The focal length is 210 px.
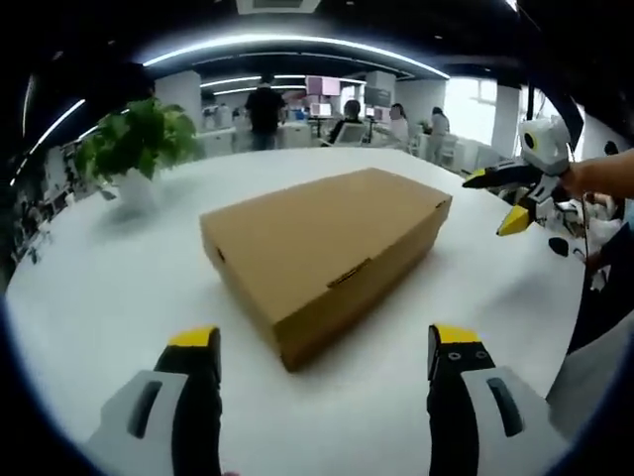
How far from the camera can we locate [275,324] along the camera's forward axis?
0.10 meters

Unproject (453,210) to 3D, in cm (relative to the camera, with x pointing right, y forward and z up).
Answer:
(31.9, 44.9, 6.4)

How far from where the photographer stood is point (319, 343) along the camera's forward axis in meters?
0.17

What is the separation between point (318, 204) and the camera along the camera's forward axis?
215 millimetres

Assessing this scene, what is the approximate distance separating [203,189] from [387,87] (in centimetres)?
659.5

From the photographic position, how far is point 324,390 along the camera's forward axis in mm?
141

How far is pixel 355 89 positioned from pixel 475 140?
3729 mm

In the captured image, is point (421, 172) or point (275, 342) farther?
point (421, 172)

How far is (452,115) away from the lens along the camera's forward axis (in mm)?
4014

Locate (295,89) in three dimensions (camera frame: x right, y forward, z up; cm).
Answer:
(-84.5, 496.4, 424.7)

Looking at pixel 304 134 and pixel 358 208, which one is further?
pixel 304 134

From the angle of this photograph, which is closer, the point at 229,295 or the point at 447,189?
the point at 229,295

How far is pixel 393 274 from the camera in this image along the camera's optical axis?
0.21 m

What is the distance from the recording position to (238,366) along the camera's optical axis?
0.15 m

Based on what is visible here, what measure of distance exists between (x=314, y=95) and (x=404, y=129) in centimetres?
172.1

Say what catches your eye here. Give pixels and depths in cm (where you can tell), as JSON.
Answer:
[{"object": "potted green plant", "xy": [134, 149]}, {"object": "plain brown cardboard shoe box", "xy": [322, 248], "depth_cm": 15.4}, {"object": "white table", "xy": [109, 297]}]

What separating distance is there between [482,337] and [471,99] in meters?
5.79

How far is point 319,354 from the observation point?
170 millimetres
